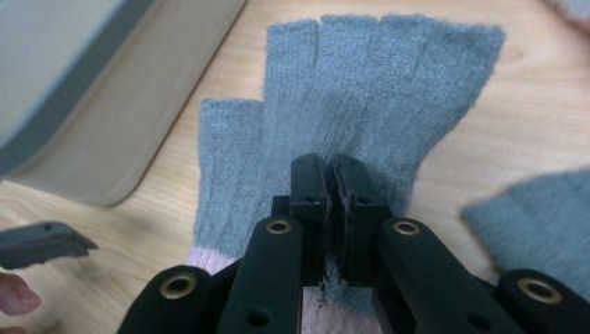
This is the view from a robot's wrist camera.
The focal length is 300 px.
Please compute the straight-line distance between the spot at (152, 262) and the spot at (436, 178). (in inches)
approx. 7.2in
Please compute the straight-line distance between the spot at (521, 139) and the grey fabric at (362, 105). (in inches)
approx. 4.8in
Please compute the straight-line distance between the spot at (582, 153) and the spot at (121, 127). (in inches)
approx. 10.6in
Please compute the straight-line distance between the spot at (309, 209) and the spot at (311, 102). (in inches)
approx. 1.9in
